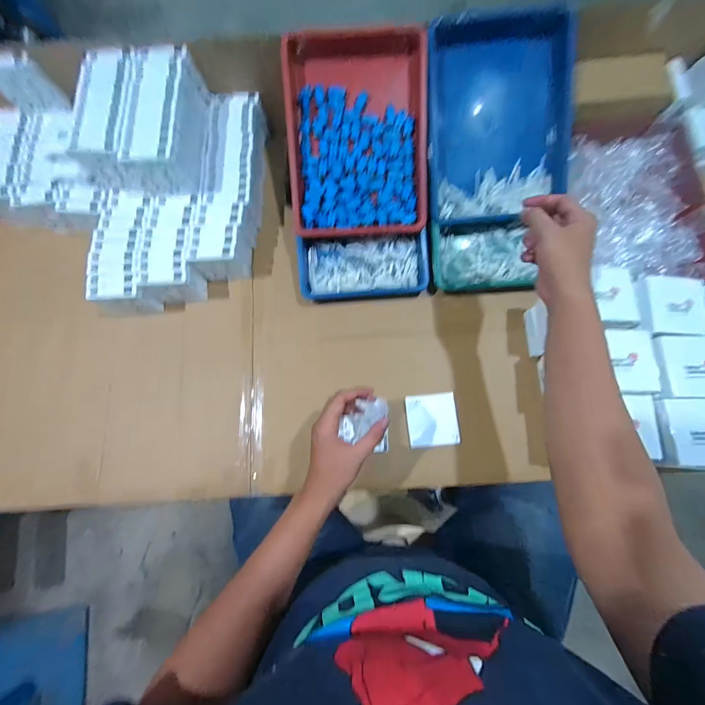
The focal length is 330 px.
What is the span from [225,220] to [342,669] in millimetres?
617

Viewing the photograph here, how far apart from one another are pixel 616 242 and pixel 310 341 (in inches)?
23.33

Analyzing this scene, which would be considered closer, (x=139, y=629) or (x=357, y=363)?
(x=357, y=363)

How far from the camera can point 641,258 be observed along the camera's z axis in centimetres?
58.8

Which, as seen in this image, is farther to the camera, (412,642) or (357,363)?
(357,363)

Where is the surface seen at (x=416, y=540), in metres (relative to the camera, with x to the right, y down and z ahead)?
(0.120, 0.352, 0.609)

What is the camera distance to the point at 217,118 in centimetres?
61.7

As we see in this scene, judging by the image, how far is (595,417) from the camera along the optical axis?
342 mm

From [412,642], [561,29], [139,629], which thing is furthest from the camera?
[139,629]

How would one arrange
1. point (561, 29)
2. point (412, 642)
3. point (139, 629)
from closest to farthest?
point (412, 642), point (561, 29), point (139, 629)

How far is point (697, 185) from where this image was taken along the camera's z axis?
1.931ft

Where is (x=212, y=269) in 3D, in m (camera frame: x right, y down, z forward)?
(-0.265, -0.157, 0.617)

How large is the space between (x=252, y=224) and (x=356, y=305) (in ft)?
0.840

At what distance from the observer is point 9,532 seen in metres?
1.238

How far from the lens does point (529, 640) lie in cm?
26.7

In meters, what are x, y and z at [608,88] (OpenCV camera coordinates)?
(0.521, -0.538, 0.665)

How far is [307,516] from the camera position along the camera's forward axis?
412 mm

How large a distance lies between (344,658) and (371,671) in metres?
0.023

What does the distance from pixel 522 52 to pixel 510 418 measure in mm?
645

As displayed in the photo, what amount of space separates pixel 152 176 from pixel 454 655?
0.733 m

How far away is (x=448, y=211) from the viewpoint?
1.980 feet

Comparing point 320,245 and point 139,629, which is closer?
point 320,245

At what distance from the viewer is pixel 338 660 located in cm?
24.2
